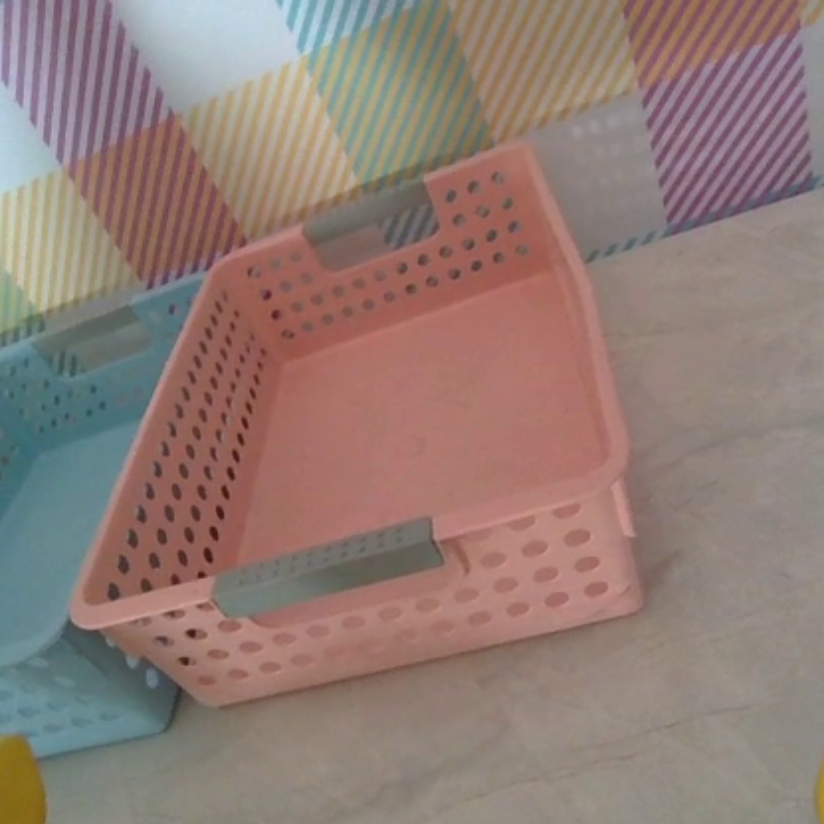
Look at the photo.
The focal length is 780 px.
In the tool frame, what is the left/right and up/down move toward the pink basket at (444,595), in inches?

Move 0.3 in to the right and 3.3 in down.

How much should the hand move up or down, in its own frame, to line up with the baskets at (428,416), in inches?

The gripper's vertical error to the baskets at (428,416), expressed in its own frame, is 3.4 in down.

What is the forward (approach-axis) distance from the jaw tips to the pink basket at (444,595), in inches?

Something like 6.2 in.

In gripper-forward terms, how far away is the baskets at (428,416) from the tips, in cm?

Looks like 33.0 cm.

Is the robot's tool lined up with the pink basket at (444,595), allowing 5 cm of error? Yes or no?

no

